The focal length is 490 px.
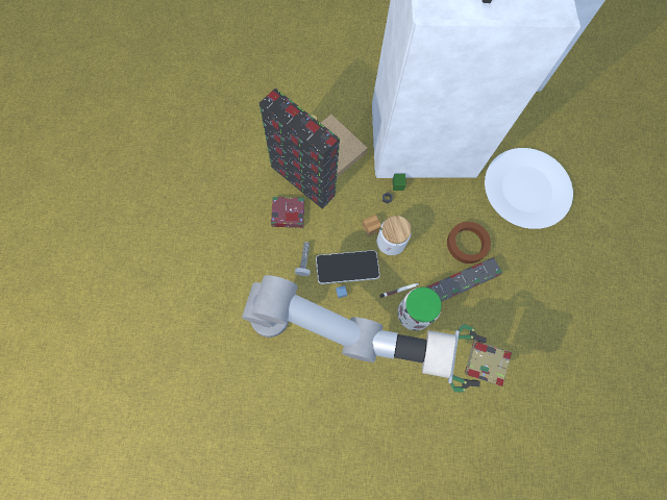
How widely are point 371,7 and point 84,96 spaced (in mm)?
901

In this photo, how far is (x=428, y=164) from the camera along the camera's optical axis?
128.0cm

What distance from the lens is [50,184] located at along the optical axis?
131.6cm

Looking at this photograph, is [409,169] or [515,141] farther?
[515,141]

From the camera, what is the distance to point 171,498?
3.588ft

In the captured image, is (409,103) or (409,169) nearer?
(409,103)

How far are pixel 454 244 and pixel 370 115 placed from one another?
45.2 cm

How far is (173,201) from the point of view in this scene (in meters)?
1.312

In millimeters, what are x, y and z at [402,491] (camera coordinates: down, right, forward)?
(549, 158, 1113)

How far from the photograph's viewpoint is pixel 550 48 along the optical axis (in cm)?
87.1

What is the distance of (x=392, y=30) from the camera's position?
103.7 centimetres

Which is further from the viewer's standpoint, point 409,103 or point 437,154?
point 437,154

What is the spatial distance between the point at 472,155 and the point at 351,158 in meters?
0.318

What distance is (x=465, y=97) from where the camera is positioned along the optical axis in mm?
1005

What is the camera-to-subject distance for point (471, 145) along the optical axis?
1.191 meters

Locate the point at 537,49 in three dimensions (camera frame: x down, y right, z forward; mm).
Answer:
(-358, 364, 873)

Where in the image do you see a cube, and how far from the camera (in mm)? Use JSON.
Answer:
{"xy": [371, 225], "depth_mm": 1269}

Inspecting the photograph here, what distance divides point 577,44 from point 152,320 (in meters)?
1.485

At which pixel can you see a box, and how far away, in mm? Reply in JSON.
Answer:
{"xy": [466, 279], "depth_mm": 1233}
